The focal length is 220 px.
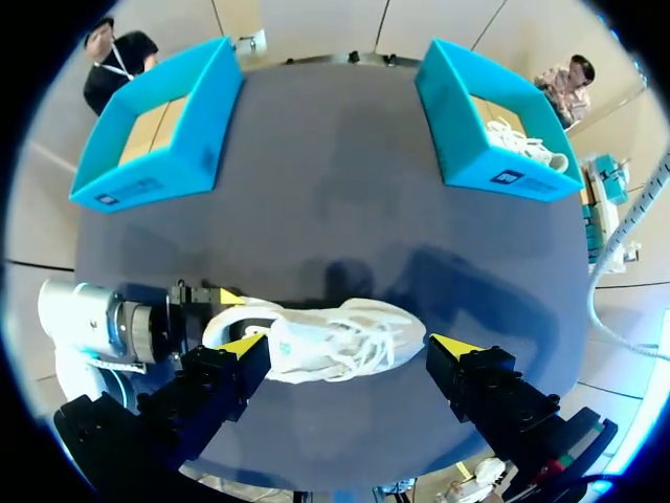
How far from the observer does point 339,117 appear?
1.155 ft

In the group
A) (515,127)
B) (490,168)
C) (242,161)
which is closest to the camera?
(490,168)

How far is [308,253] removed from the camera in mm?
323

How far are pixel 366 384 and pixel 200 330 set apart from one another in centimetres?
28.8

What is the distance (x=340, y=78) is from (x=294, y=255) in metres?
0.40

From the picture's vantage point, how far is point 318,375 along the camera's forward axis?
219 mm

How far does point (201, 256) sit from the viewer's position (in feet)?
0.99

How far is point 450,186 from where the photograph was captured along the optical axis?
1.187ft

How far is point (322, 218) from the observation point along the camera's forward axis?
0.33 metres

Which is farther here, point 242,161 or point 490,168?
point 242,161

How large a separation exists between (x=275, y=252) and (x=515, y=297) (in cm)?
46.7

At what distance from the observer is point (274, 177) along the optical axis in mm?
328

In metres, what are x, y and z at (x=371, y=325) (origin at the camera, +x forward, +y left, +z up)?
(0.241, -0.024, -0.077)

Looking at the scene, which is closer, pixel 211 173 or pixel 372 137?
pixel 211 173

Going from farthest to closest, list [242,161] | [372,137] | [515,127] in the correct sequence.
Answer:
[515,127] > [372,137] > [242,161]

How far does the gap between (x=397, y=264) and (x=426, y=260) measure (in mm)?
52

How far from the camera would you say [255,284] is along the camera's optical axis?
31.0 cm

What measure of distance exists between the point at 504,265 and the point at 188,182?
1.934 feet

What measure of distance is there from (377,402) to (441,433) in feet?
0.60

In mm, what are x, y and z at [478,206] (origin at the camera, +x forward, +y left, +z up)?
(366, -250, 98)

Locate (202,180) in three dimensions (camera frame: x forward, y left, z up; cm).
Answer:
(28.1, 23.6, 12.3)

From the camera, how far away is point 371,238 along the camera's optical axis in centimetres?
33.6
